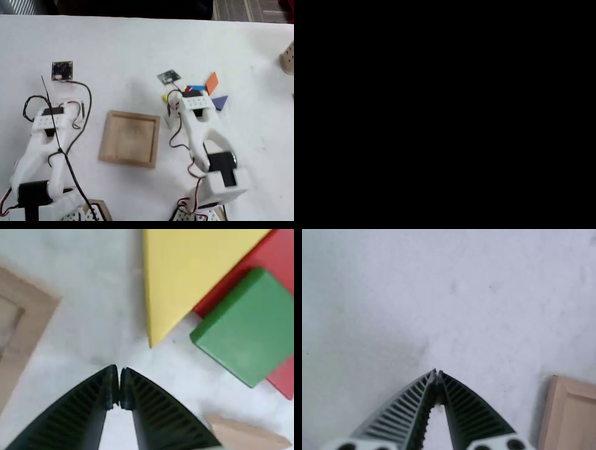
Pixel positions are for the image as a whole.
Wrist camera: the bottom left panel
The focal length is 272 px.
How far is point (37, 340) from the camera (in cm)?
13.7
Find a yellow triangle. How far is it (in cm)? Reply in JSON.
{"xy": [204, 255], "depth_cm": 12.2}
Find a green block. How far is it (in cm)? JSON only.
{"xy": [255, 325], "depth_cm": 12.2}
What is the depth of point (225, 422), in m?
0.15
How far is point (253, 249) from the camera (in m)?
0.12
